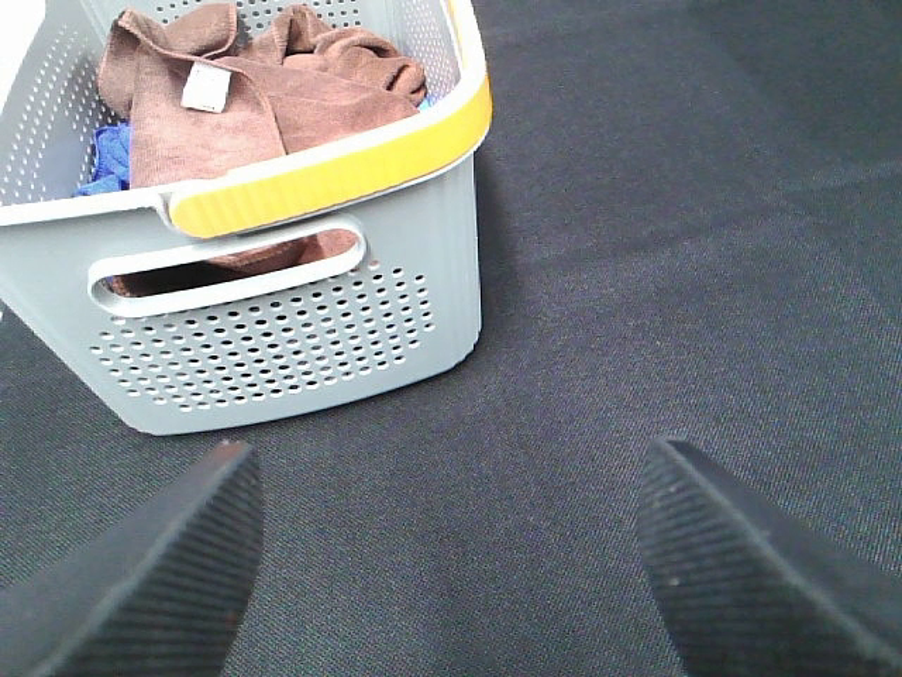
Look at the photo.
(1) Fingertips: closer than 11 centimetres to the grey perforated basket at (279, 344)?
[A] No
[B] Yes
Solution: A
